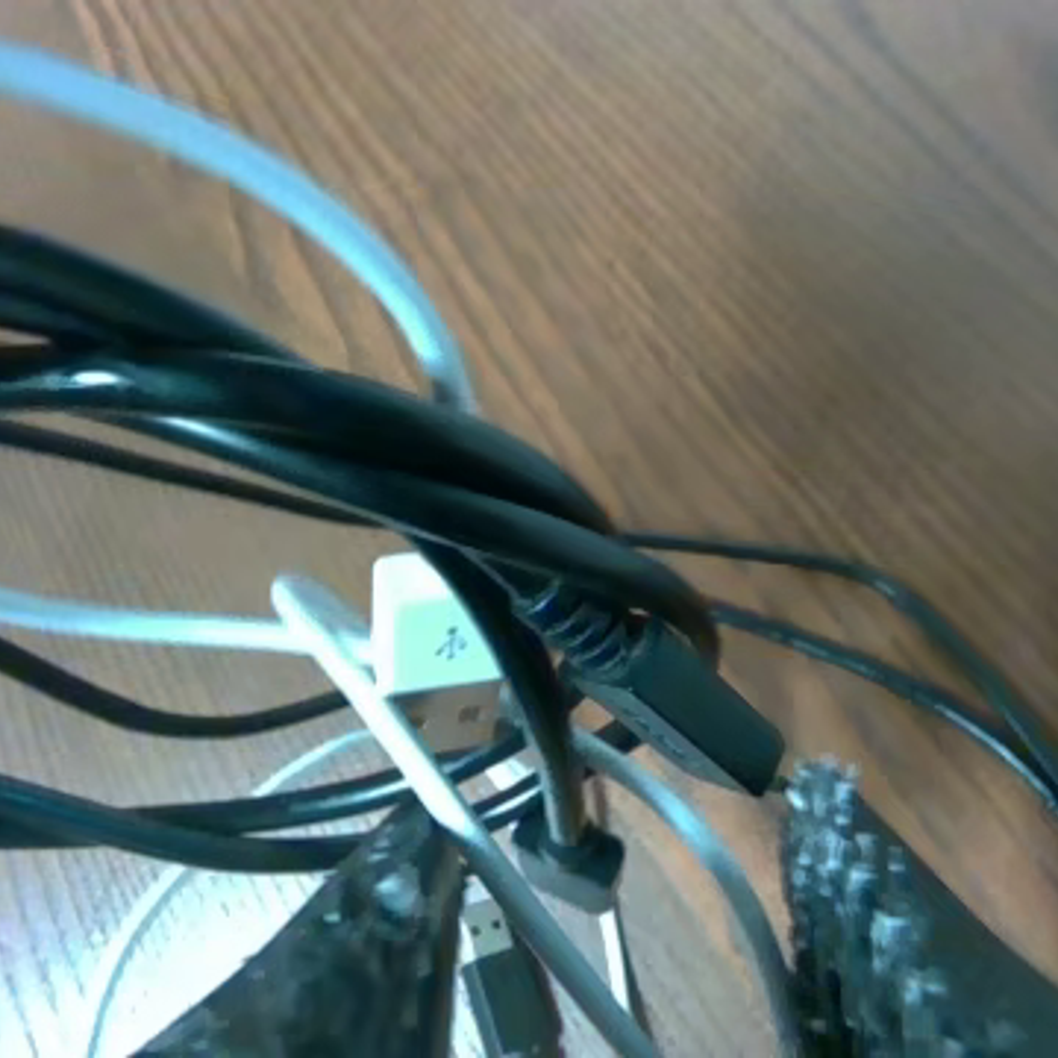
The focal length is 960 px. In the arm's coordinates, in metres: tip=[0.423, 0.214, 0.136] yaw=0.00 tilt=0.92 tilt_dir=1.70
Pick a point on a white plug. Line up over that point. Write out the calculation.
White plug: at (436, 636)
Where the gripper would land: (621, 896)
Error right in the image ≈ -0.013 m
Error up in the image ≈ 0.021 m
Image right, in the arm's axes = (cos(yaw), sin(yaw)) = (cos(0.00), sin(0.00)) = (1.000, 0.000)
Image up, in the arm's axes = (-sin(yaw), cos(yaw)) = (0.000, 1.000)
Move = error right × image right + error up × image up = -0.013 × (1.000, 0.000) + 0.021 × (0.000, 1.000) = (-0.013, 0.021) m
New position = tip + move = (0.423, 0.214) + (-0.013, 0.021) = (0.410, 0.235) m
Length of the move = √((-0.013)² + 0.021²) = 0.025 m
Lined up to begin with (within 0.02 m)? 0.025 ≥ 0.02, so no
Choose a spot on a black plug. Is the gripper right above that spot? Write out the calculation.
Black plug: at (677, 706)
Where the gripper would land: (621, 896)
Error right in the image ≈ 0.009 m
Error up in the image ≈ 0.014 m
Image right, in the arm's axes = (cos(yaw), sin(yaw)) = (cos(0.00), sin(0.00)) = (1.000, 0.000)
Image up, in the arm's axes = (-sin(yaw), cos(yaw)) = (0.000, 1.000)
Move = error right × image right + error up × image up = 0.009 × (1.000, 0.000) + 0.014 × (0.000, 1.000) = (0.009, 0.014) m
New position = tip + move = (0.423, 0.214) + (0.009, 0.014) = (0.432, 0.228) m
Length of the move = √(0.009² + 0.014²) = 0.017 m
Lined up (within 0.02 m)? 0.017 < 0.02, so yes
